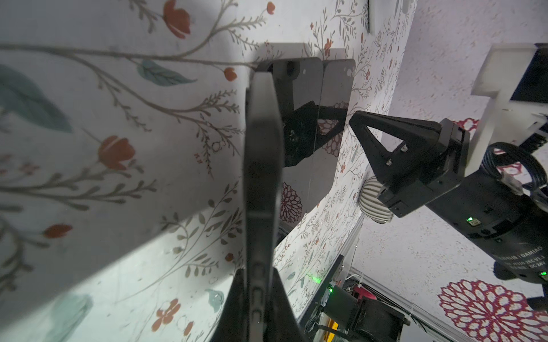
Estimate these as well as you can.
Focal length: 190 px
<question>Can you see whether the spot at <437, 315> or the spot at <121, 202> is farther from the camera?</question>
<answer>The spot at <437, 315></answer>
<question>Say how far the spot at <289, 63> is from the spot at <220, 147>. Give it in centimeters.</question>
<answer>6 centimetres</answer>
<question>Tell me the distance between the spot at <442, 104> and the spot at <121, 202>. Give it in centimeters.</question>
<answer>61 centimetres</answer>
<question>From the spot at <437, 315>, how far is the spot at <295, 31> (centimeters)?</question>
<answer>89 centimetres</answer>
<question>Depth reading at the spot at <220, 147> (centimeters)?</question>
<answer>11 centimetres</answer>
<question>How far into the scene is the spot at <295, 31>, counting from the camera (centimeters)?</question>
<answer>13 centimetres</answer>
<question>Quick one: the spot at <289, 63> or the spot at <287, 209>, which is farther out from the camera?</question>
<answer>The spot at <287, 209></answer>
